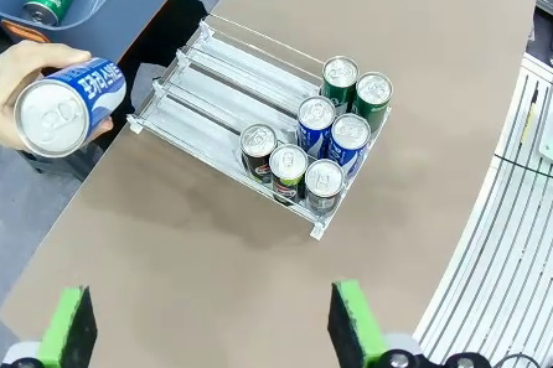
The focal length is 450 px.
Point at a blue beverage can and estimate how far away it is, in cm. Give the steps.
Position in the image: (316, 112)
Opposite edges: (297, 121), (328, 130)
Size in the image = √((328 - 297)² + (130 - 121)²) = 32 px
Real size ≈ 4.3 cm
Depth = focal length × real size / size in the image = 450 × 4.3 / 32 = 60.5 cm
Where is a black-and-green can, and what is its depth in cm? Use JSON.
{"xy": [50, 0], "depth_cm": 51.5}
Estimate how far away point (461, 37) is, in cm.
74.5
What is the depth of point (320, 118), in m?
0.583
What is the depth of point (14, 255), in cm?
167.4
